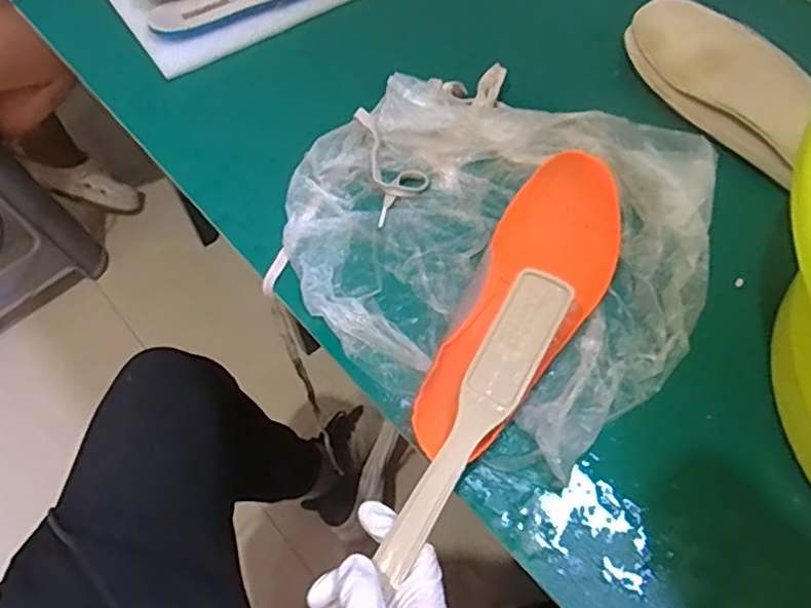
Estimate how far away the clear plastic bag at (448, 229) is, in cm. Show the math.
Endpoints: (287, 207), (705, 305)
Physical span ≈ 32.6 cm
Span in pixels = √((705 - 287)² + (305 - 207)²) = 429 px
Focal length ≈ 620 px
Depth = focal length × physical span / span in pixels = 620 × 32.6 / 429 = 47.1 cm
